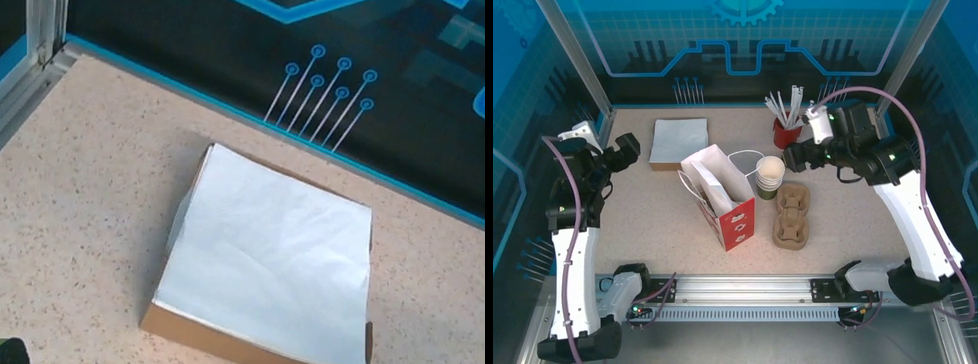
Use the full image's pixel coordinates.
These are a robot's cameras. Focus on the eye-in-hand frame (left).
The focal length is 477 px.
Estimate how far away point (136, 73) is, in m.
0.649
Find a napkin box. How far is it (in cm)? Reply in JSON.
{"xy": [270, 265], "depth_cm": 46.0}
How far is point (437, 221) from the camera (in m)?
0.678
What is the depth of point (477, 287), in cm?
63.0
